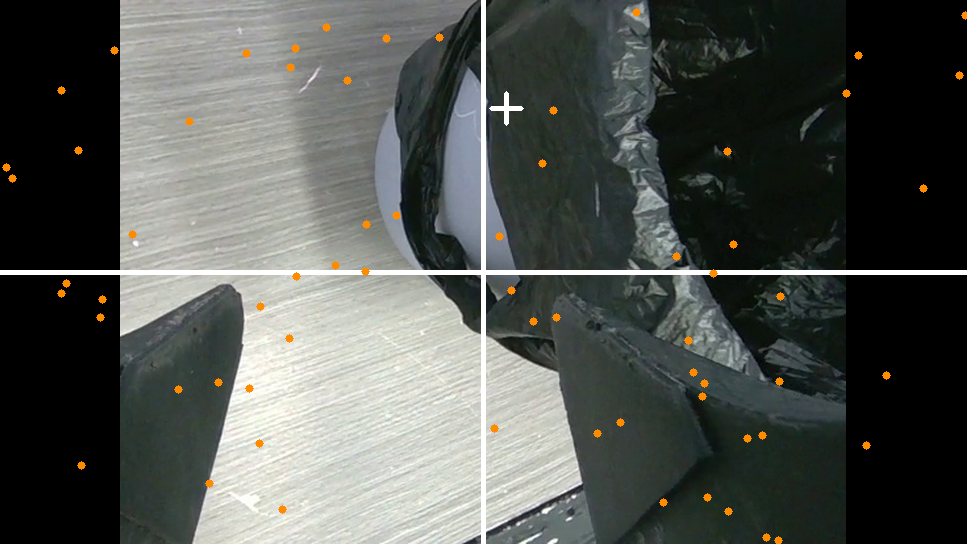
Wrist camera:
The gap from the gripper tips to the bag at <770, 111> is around 0.283 m.
